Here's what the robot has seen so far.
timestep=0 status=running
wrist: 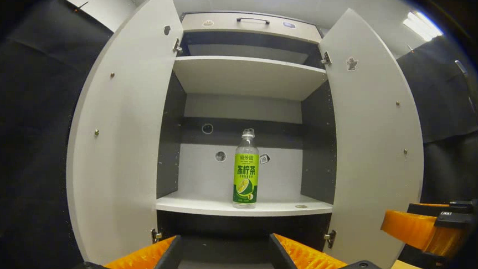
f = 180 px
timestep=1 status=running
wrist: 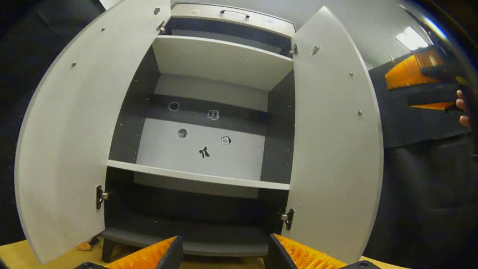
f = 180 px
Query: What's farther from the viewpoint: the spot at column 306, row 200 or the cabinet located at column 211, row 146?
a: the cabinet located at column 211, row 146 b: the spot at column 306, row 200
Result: a
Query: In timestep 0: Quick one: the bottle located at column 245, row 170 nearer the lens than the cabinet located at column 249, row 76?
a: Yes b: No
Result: a
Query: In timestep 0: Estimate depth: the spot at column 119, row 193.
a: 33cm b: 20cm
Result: b
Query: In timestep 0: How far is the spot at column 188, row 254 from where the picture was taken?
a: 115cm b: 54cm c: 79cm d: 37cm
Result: d
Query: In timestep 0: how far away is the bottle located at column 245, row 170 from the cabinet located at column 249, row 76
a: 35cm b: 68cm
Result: a
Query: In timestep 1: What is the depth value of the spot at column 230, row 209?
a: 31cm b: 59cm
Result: b
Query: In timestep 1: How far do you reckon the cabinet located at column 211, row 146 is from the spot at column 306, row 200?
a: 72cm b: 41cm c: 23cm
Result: b
